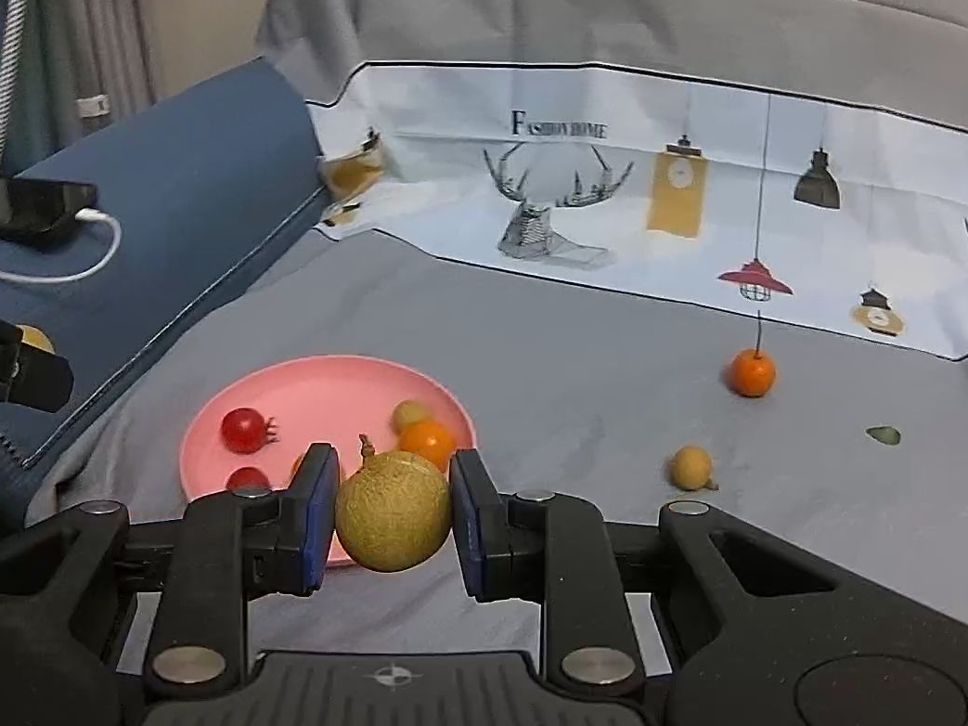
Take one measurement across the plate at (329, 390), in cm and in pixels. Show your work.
Physical size ≈ 19.5 cm
Opposite edges: (182, 438), (455, 398)
Apparent size = sqrt((455 - 182)^2 + (438 - 398)^2) = 276 px
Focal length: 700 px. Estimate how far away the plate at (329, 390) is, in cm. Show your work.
Depth = focal length * physical size / apparent size = 700 * 19.5 / 276 = 49.5 cm
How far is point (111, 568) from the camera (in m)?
0.08
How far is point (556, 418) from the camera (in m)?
0.51
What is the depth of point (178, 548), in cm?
8.0
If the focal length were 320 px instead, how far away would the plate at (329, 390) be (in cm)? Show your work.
Depth = focal length * physical size / apparent size = 320 * 19.5 / 276 = 22.6 cm
